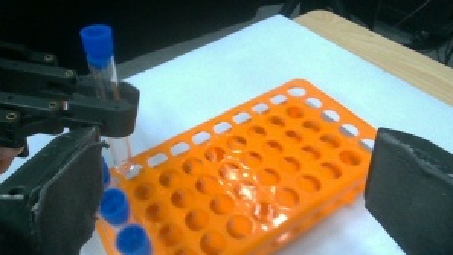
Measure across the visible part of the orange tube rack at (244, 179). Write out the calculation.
True size: about 12.5 cm
Opposite edges: (204, 123), (269, 253)
Size in pixels = sqrt((269 - 204)^2 + (253 - 123)^2) = 145 px
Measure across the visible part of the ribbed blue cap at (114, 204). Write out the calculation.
True size: about 1.9 cm
Opposite edges: (114, 188), (114, 225)
Size in pixels = 225 - 188 = 37 px
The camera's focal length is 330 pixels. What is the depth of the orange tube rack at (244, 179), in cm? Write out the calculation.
Depth = focal length * true size / size in pixels = 330 * 12.5 / 145 = 28.4 cm
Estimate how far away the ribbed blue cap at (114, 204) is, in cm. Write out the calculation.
Depth = focal length * true size / size in pixels = 330 * 1.9 / 37 = 16.9 cm
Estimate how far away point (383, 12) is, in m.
1.42
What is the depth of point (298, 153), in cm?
28.0
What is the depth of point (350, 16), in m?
1.42
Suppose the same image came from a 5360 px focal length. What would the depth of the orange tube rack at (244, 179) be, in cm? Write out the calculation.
Depth = focal length * true size / size in pixels = 5360 * 12.5 / 145 = 462.1 cm
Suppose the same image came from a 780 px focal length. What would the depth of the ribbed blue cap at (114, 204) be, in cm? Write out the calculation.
Depth = focal length * true size / size in pixels = 780 * 1.9 / 37 = 40.1 cm
